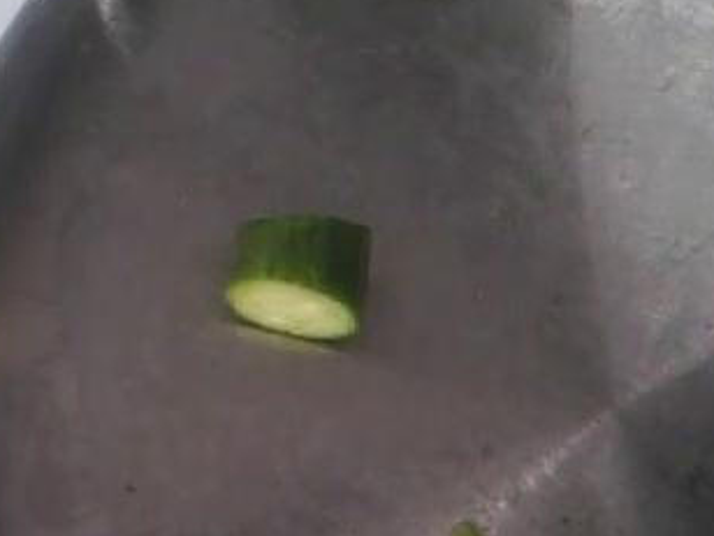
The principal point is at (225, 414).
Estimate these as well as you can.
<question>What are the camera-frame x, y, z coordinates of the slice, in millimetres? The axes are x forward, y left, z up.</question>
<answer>170, -11, 20</answer>
